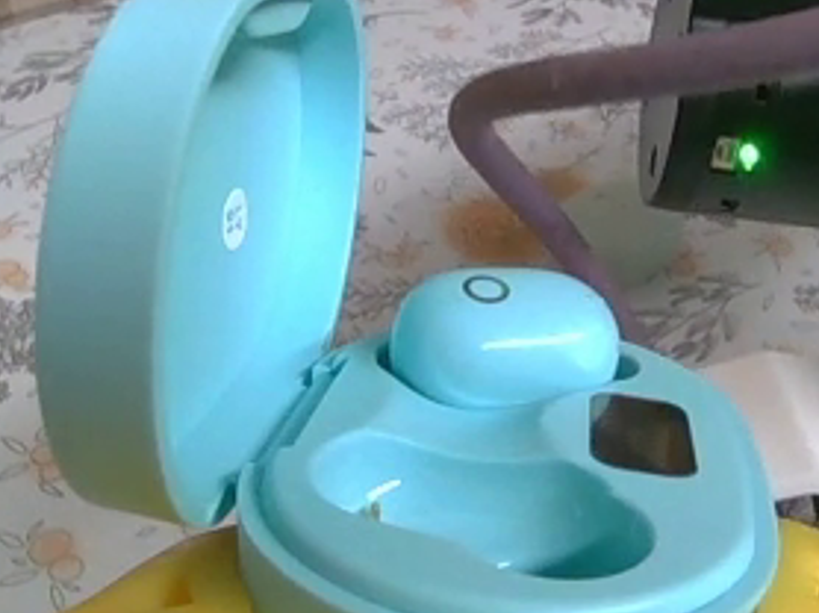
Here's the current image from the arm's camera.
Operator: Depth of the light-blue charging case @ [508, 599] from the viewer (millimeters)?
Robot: 70
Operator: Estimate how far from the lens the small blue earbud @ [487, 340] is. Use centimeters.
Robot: 9.9
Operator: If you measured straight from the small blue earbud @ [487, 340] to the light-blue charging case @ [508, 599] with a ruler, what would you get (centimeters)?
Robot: 3.1
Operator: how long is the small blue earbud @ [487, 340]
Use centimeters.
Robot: 2.1
